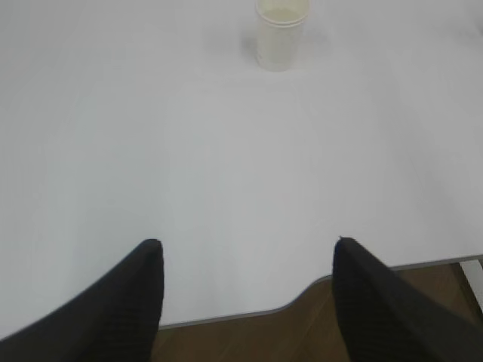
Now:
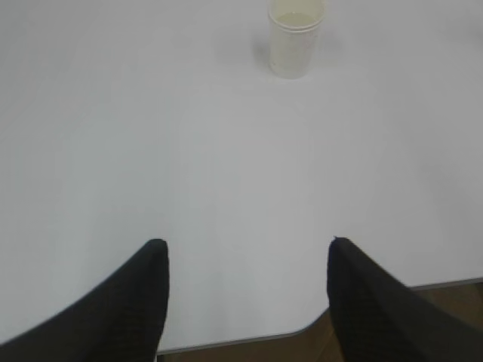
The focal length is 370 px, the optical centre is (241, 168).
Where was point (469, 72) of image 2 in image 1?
[444, 65]
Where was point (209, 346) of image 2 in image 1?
[204, 322]
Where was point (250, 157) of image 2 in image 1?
[240, 146]
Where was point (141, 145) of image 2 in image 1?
[135, 136]
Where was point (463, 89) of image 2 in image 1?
[439, 81]
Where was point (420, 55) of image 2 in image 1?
[400, 49]
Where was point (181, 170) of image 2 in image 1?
[174, 160]
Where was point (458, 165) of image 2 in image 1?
[433, 152]
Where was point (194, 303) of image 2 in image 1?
[189, 283]
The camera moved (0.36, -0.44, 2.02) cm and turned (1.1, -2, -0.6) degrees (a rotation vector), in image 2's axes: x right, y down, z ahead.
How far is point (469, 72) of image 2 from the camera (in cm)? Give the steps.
Same point in image 1: (444, 65)
Lens distortion: small
Without the rotation = (444, 65) rotated by (-1.1, 2, 0.6) degrees = (461, 73)
Parallax in x = 461 − 469 = -8 px, too small to triangulate
Depth by eye ≈ 45.0 cm
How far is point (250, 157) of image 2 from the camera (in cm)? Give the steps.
Same point in image 1: (240, 146)
Lens distortion: small
Without the rotation = (240, 146) rotated by (-1.1, 2, 0.6) degrees = (253, 153)
Parallax in y = 153 − 157 = -4 px, too small to triangulate
Depth by eye ≈ 37.8 cm
